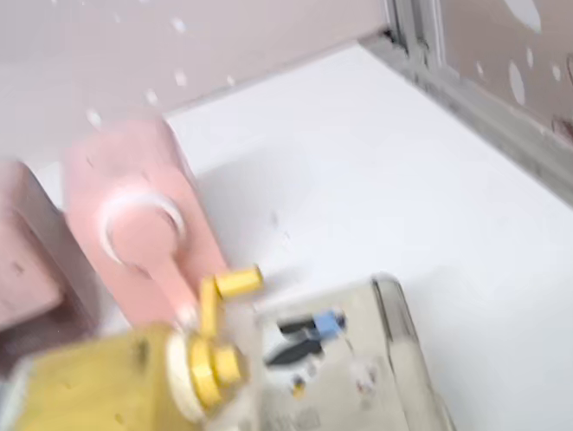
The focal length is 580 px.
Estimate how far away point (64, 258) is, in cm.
28.5
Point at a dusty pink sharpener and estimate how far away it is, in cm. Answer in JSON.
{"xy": [137, 218], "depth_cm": 24.5}
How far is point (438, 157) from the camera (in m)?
0.357
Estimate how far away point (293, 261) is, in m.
0.313
